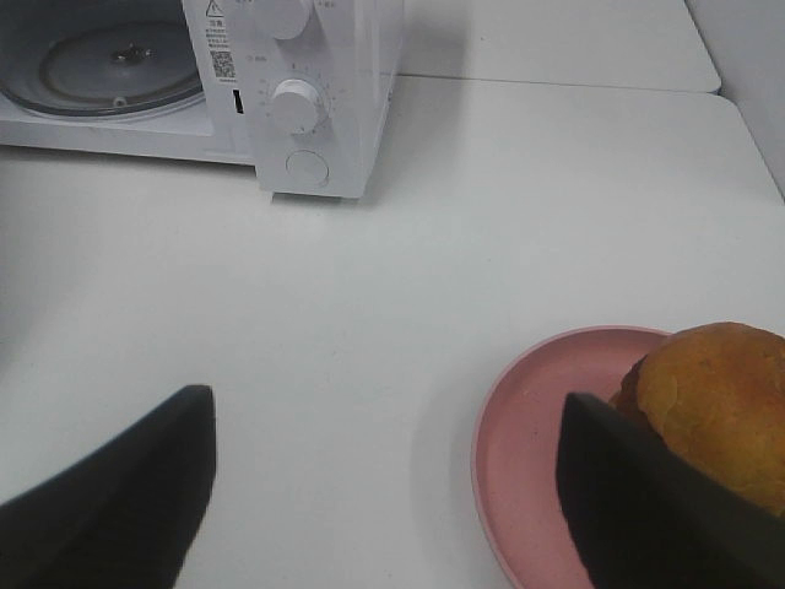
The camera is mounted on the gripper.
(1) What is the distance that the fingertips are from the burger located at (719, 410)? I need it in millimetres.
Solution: Approximately 192 mm.
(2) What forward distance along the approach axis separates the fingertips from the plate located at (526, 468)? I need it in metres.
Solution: Approximately 0.196 m.
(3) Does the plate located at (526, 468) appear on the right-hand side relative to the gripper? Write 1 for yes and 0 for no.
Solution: 1
